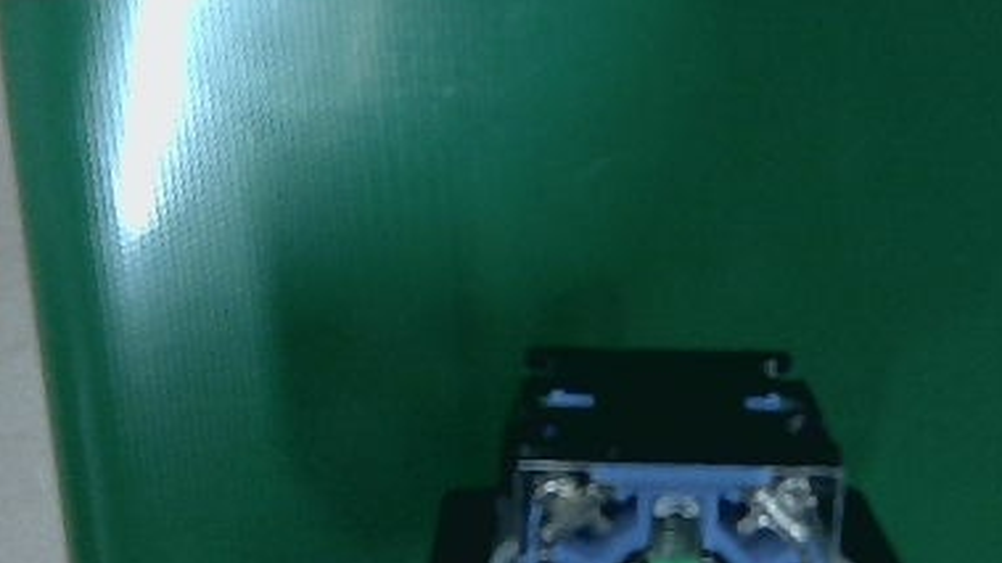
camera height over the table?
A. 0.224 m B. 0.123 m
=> A
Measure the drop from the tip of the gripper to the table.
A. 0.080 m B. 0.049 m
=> A
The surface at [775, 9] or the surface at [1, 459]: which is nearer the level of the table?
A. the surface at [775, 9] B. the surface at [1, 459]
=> B
